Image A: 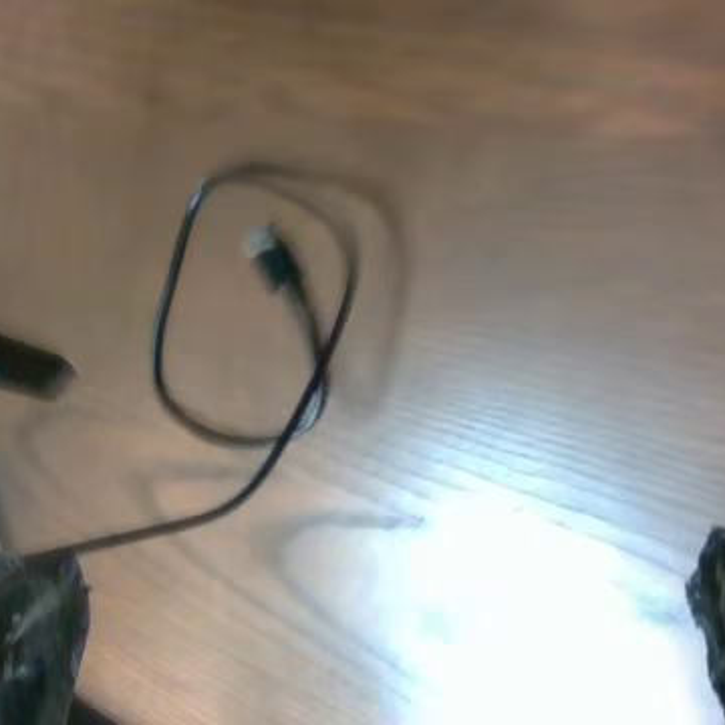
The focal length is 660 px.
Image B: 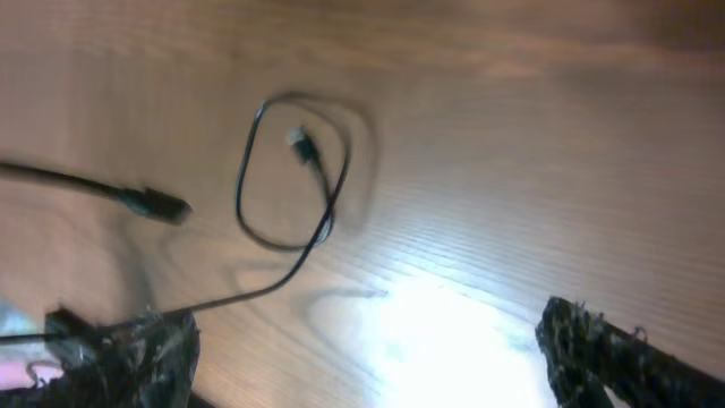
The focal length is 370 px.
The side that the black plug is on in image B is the left.
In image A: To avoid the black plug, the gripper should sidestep right.
